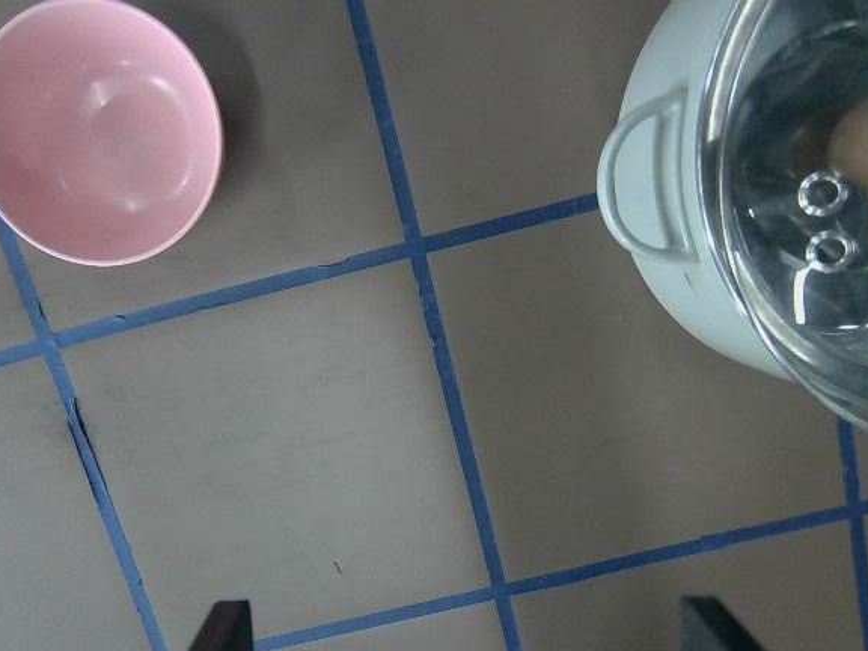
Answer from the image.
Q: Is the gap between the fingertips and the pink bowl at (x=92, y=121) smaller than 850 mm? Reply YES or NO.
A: YES
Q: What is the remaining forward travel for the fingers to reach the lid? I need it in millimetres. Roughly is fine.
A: 221 mm
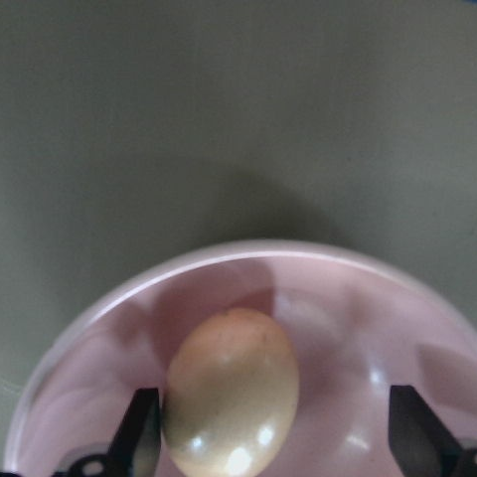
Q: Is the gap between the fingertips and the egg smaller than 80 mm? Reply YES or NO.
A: YES
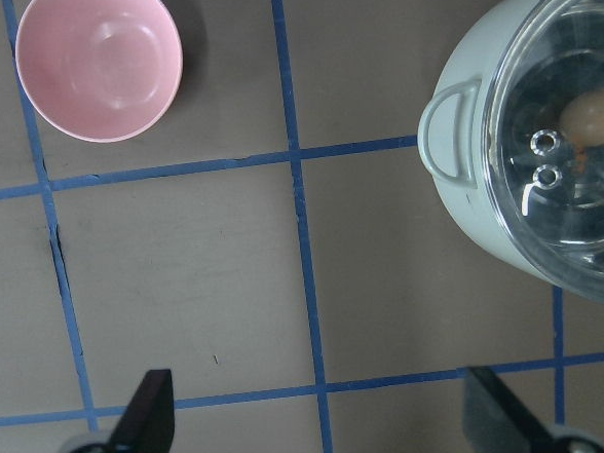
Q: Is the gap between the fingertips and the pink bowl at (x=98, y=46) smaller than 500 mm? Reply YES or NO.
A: YES
